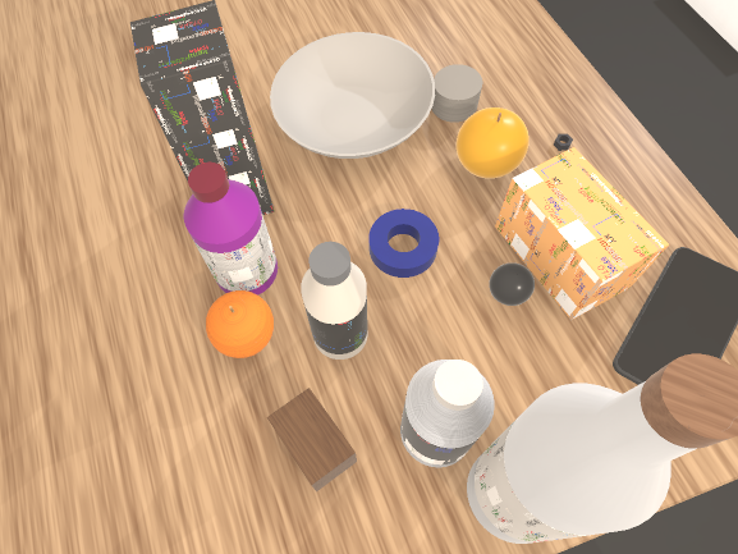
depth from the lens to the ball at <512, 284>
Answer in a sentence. Looking through the camera, the ball at <512, 284> is about 52.0 cm away.
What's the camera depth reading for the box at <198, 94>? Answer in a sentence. The box at <198, 94> appears at a camera distance of 43.5 cm.
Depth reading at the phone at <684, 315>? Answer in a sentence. The estimated depth of the phone at <684, 315> from the camera is 53.8 cm.
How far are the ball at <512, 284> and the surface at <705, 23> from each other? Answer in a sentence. The actual distance between the ball at <512, 284> and the surface at <705, 23> is close to 179.9 cm.
